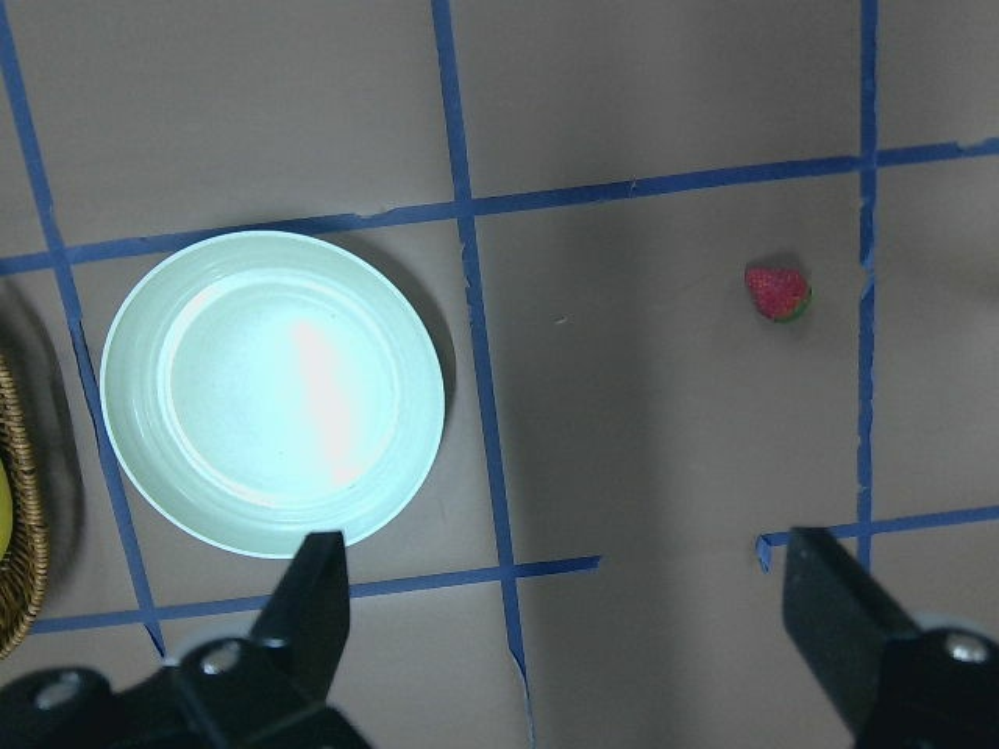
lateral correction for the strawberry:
right
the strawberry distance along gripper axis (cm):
27.4
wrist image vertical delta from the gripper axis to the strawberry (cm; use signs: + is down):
-3.1
